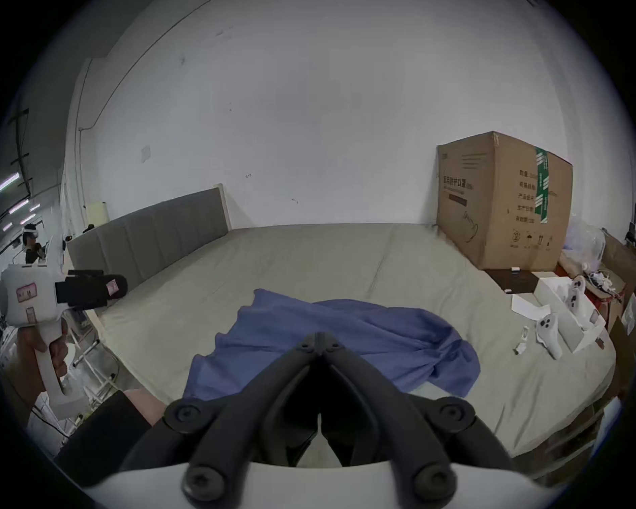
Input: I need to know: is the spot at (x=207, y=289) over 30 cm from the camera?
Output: Yes
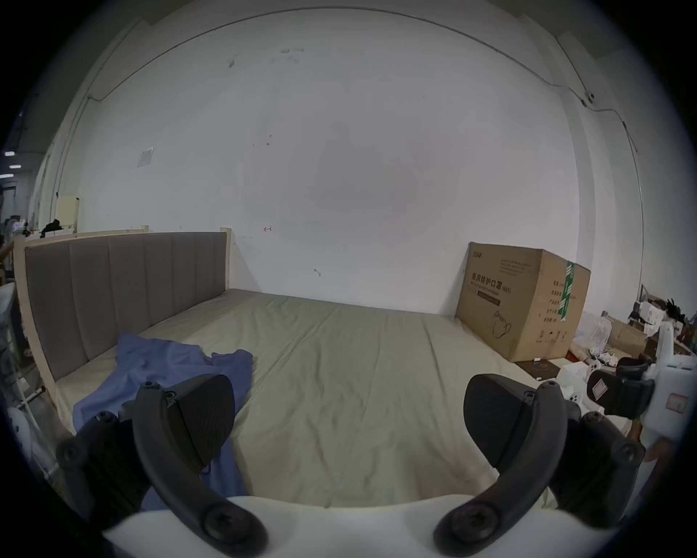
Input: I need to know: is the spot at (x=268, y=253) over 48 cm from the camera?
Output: Yes
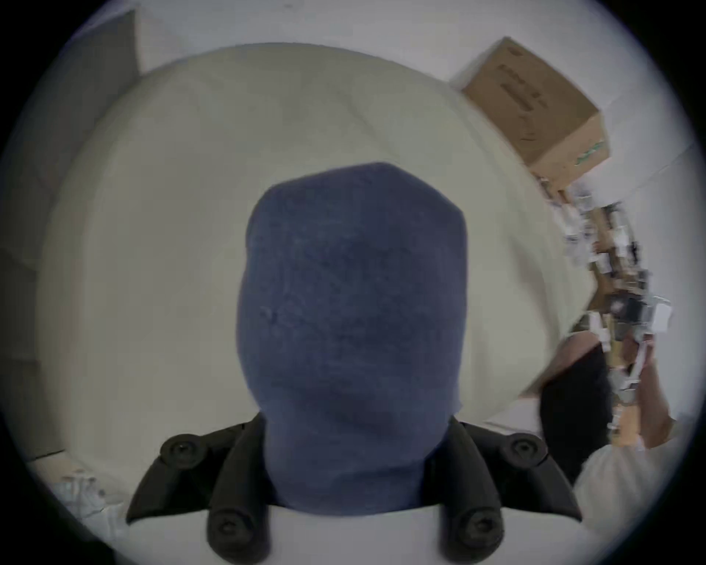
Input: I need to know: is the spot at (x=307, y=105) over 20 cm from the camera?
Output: Yes
